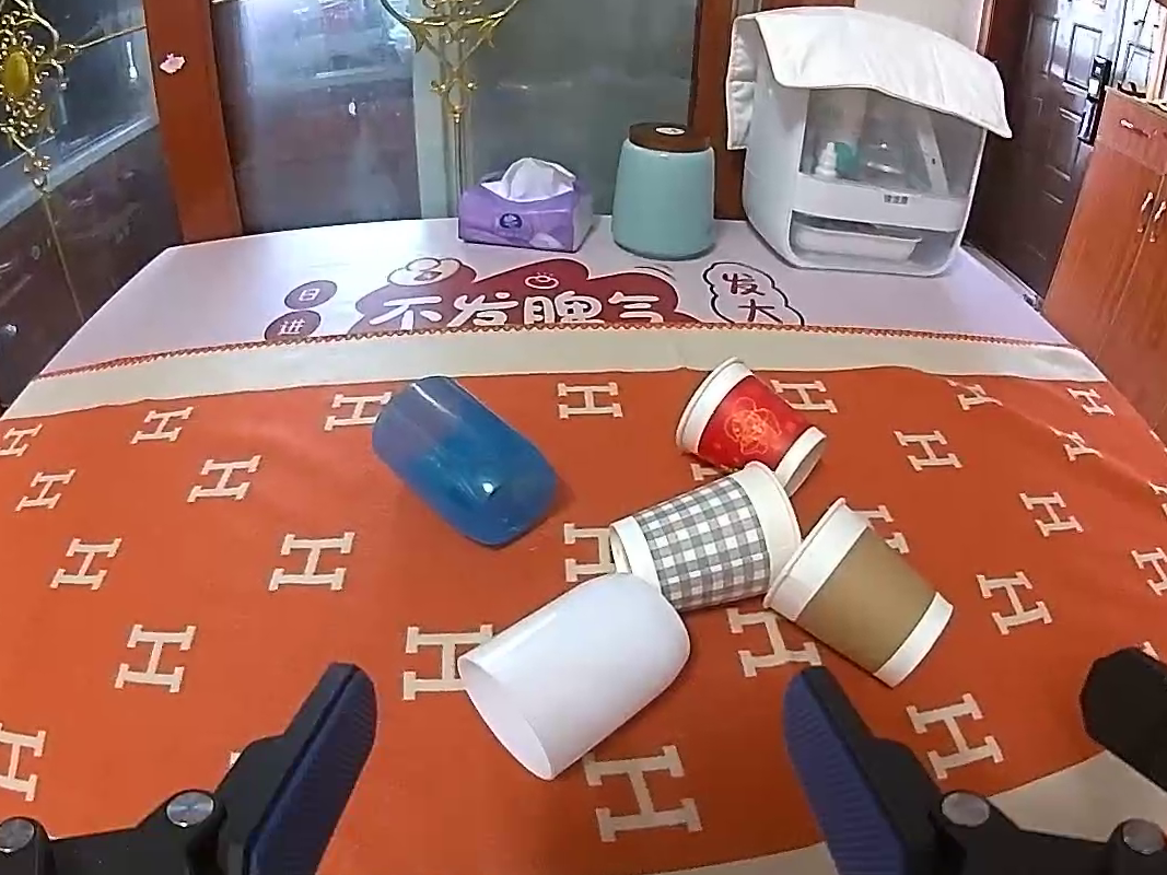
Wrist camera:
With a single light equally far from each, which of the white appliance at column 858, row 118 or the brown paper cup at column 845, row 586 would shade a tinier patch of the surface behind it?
the brown paper cup
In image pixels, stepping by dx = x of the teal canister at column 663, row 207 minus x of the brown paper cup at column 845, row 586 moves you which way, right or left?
left
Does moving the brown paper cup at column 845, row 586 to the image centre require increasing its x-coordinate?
no
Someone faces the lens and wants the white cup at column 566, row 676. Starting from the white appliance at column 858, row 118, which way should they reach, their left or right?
right
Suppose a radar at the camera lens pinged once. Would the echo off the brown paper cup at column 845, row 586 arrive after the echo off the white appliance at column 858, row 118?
no
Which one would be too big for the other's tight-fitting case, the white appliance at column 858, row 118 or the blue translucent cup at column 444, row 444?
the white appliance
